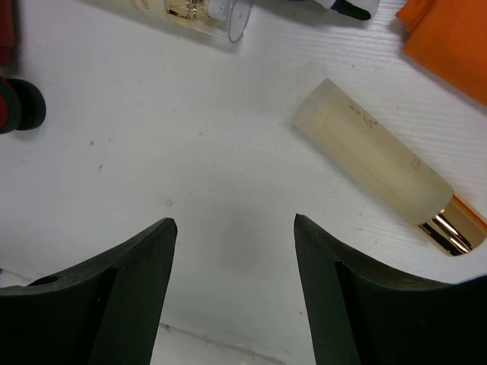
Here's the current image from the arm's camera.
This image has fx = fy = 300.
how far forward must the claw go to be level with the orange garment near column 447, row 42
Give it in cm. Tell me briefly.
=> 11.5 centimetres forward.
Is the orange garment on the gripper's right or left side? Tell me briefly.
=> Right.
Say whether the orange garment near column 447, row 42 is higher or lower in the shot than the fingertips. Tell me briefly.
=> In the shot, the orange garment near column 447, row 42 appears higher than the fingertips.
